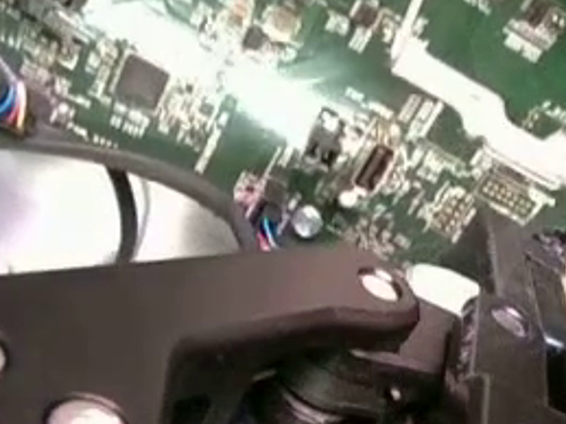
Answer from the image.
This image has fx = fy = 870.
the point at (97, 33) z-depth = 223 millimeters
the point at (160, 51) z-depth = 222 millimeters
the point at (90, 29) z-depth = 222 millimeters
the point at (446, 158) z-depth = 223 millimeters
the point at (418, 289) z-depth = 136 millimeters
